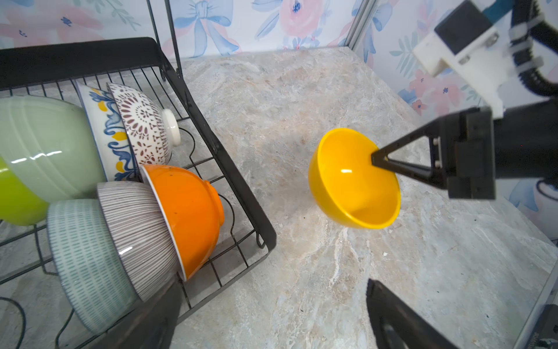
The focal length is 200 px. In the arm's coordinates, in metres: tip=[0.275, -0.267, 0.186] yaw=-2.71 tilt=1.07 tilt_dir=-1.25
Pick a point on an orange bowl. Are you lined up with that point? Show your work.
Orange bowl: at (187, 197)
Going straight down, the gripper lands at: (247, 306)
Gap right in the picture ≈ -0.066 m
Gap up in the picture ≈ 0.070 m
Picture right, in the arm's axes = (cos(yaw), sin(yaw)) = (cos(-2.71), sin(-2.71)) = (-0.908, -0.418)
Picture up, in the arm's axes = (-sin(yaw), cos(yaw)) = (0.418, -0.908)
Move = gap right * picture right + gap up * picture up = -0.066 * (-0.908, -0.418) + 0.070 * (0.418, -0.908) = (0.089, -0.036) m
Goal = tip + move = (0.275, -0.267) + (0.089, -0.036) = (0.364, -0.303) m
Distance to move = sqrt(0.089^2 + (-0.036)^2) = 0.096 m
Lined up (within 0.02 m)? 0.096 >= 0.02, so no
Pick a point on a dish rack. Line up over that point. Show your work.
Dish rack: at (61, 61)
Going straight down, the gripper lands at: (247, 306)
Gap right in the picture ≈ -0.312 m
Gap up in the picture ≈ 0.297 m
Picture right, in the arm's axes = (cos(yaw), sin(yaw)) = (cos(-2.71), sin(-2.71)) = (-0.908, -0.418)
Picture up, in the arm's axes = (-sin(yaw), cos(yaw)) = (0.418, -0.908)
Move = gap right * picture right + gap up * picture up = -0.312 * (-0.908, -0.418) + 0.297 * (0.418, -0.908) = (0.407, -0.139) m
Goal = tip + move = (0.275, -0.267) + (0.407, -0.139) = (0.682, -0.406) m
Distance to move = sqrt(0.407^2 + (-0.139)^2) = 0.430 m
Lined up before the move (within 0.02 m)? 0.430 >= 0.02, so no
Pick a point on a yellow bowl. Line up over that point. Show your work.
Yellow bowl: at (355, 190)
Going straight down, the gripper lands at: (247, 306)
Gap right in the picture ≈ 0.122 m
Gap up in the picture ≈ 0.112 m
Picture right, in the arm's axes = (cos(yaw), sin(yaw)) = (cos(-2.71), sin(-2.71)) = (-0.908, -0.418)
Picture up, in the arm's axes = (-sin(yaw), cos(yaw)) = (0.418, -0.908)
Move = gap right * picture right + gap up * picture up = 0.122 * (-0.908, -0.418) + 0.112 * (0.418, -0.908) = (-0.064, -0.153) m
Goal = tip + move = (0.275, -0.267) + (-0.064, -0.153) = (0.211, -0.420) m
Distance to move = sqrt((-0.064)^2 + (-0.153)^2) = 0.166 m
Lined up before the move (within 0.02 m)? 0.166 >= 0.02, so no
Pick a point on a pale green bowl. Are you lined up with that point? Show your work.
Pale green bowl: at (49, 154)
Going straight down, the gripper lands at: (247, 306)
Gap right in the picture ≈ -0.187 m
Gap up in the picture ≈ 0.099 m
Picture right, in the arm's axes = (cos(yaw), sin(yaw)) = (cos(-2.71), sin(-2.71)) = (-0.908, -0.418)
Picture up, in the arm's axes = (-sin(yaw), cos(yaw)) = (0.418, -0.908)
Move = gap right * picture right + gap up * picture up = -0.187 * (-0.908, -0.418) + 0.099 * (0.418, -0.908) = (0.211, -0.012) m
Goal = tip + move = (0.275, -0.267) + (0.211, -0.012) = (0.486, -0.279) m
Distance to move = sqrt(0.211^2 + (-0.012)^2) = 0.211 m
Lined up (within 0.02 m)? 0.211 >= 0.02, so no
